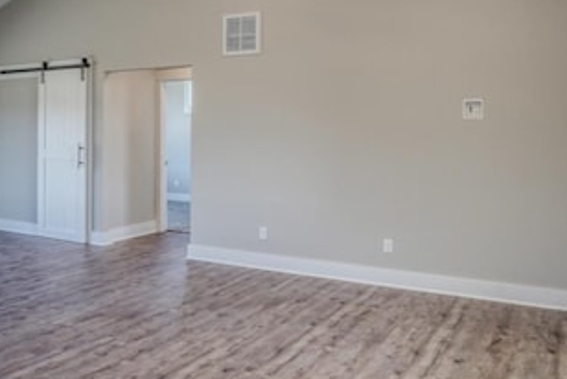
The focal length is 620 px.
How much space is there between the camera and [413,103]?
5.75 metres

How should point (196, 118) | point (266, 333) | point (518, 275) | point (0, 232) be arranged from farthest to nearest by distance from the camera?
point (0, 232), point (196, 118), point (518, 275), point (266, 333)

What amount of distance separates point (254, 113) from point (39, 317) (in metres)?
2.92

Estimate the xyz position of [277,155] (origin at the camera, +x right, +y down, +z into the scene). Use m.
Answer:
(-0.08, -0.34, 6.31)

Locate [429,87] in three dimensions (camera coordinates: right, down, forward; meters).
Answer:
(1.24, -0.90, 5.69)

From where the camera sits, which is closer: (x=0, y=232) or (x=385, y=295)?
(x=385, y=295)

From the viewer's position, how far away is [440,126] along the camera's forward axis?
568 centimetres

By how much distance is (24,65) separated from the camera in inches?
301

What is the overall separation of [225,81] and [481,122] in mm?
2455

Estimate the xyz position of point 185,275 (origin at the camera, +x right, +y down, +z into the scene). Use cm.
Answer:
(-96, 82, 609)

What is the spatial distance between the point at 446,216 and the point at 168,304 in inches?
97.8

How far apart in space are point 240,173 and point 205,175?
0.41 meters

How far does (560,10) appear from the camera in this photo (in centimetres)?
523

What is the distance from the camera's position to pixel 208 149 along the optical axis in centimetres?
660

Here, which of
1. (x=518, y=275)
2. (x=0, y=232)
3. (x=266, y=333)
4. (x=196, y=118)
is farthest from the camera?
(x=0, y=232)

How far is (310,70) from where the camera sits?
609 centimetres

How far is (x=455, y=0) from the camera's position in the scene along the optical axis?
5521 millimetres

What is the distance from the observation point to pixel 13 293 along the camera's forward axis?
204 inches

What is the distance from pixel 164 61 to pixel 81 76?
4.07 feet

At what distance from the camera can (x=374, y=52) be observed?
5.83 meters

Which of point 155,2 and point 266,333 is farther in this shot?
point 155,2

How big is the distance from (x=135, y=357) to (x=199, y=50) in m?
3.66

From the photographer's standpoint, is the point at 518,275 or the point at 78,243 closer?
the point at 518,275
